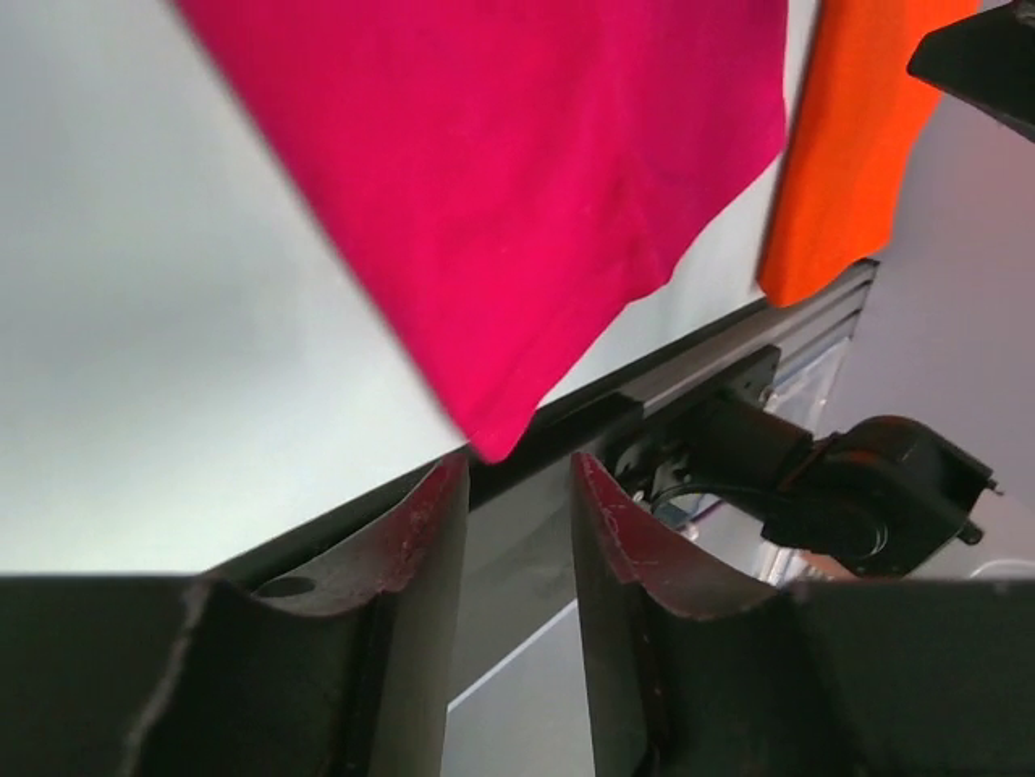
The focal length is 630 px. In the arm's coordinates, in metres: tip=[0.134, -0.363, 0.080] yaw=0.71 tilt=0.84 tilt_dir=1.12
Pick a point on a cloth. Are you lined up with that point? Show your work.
Cloth: at (511, 165)
Going straight down, the gripper lands at: (346, 349)
Error right in the image ≈ 0.068 m
Error up in the image ≈ 0.043 m
Image right, in the arm's axes = (cos(yaw), sin(yaw)) = (cos(0.71), sin(0.71)) = (0.758, 0.652)
Image up, in the arm's axes = (-sin(yaw), cos(yaw)) = (-0.652, 0.758)
Move = error right · image right + error up · image up = 0.068 · (0.758, 0.652) + 0.043 · (-0.652, 0.758) = (0.024, 0.077) m
New position = tip + move = (0.134, -0.363) + (0.024, 0.077) = (0.158, -0.286) m
Distance to move = √(0.024² + 0.077²) = 0.081 m
Lined up (within 0.02 m)? 0.081 ≥ 0.02, so no
